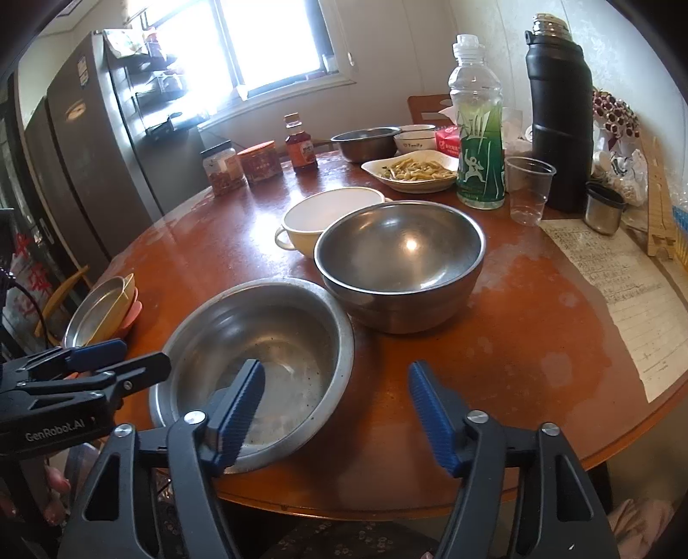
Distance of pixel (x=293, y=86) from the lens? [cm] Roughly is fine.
108
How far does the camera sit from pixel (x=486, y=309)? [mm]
188
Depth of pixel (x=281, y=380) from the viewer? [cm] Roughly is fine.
18
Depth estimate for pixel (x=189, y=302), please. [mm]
287
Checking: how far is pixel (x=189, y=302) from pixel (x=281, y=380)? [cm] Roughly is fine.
18
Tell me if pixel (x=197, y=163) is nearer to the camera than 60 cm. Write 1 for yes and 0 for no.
0
